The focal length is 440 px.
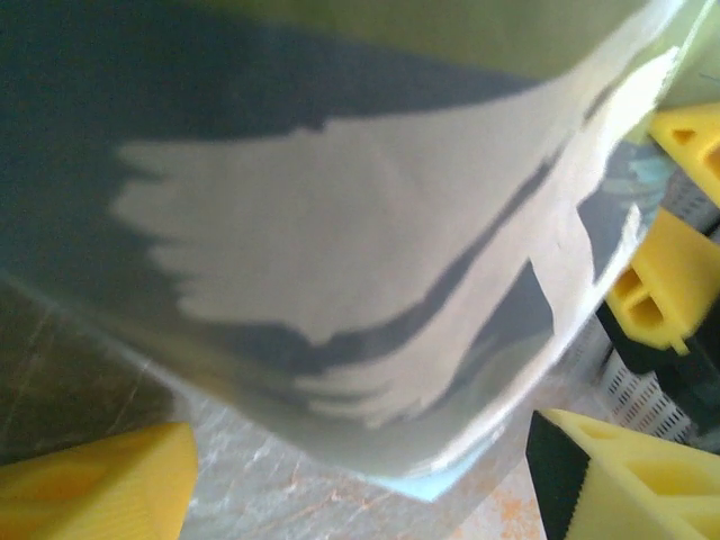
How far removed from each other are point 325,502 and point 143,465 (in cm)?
12.1

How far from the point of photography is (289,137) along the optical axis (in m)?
0.065

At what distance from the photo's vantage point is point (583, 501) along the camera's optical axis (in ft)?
0.249

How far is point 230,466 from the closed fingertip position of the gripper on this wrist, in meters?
0.047

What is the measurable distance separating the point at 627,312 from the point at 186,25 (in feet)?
0.495

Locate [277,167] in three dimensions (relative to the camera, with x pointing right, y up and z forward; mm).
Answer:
(-12, 16, 66)

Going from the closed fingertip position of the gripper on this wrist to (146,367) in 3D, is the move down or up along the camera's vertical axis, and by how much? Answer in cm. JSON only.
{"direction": "up", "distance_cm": 1.7}

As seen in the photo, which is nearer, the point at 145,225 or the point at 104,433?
the point at 145,225

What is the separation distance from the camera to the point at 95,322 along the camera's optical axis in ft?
0.231

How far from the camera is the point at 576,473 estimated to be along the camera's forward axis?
7.8 cm

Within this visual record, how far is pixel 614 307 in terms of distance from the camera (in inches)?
5.86

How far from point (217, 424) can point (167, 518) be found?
0.076 ft

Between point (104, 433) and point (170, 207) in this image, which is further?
point (104, 433)

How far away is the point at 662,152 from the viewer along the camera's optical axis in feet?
0.445

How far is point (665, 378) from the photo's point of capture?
0.455ft

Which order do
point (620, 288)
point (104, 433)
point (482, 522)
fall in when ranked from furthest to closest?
point (482, 522)
point (620, 288)
point (104, 433)

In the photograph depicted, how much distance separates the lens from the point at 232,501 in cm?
13.1

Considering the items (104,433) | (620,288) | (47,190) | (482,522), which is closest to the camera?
(47,190)

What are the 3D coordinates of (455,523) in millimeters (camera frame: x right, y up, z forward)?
(103, -259, 450)

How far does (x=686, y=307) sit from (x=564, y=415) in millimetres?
81

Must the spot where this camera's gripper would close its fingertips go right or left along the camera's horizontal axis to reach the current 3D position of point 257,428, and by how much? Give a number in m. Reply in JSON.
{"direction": "left", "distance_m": 0.027}

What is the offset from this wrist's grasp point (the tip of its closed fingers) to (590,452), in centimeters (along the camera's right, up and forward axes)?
(3.8, 0.4, -2.1)

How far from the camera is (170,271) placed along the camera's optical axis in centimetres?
6.8

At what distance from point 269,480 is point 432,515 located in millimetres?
256

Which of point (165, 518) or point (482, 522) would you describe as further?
point (482, 522)

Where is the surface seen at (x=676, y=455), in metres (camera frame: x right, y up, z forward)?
(0.052, -0.030, 0.071)
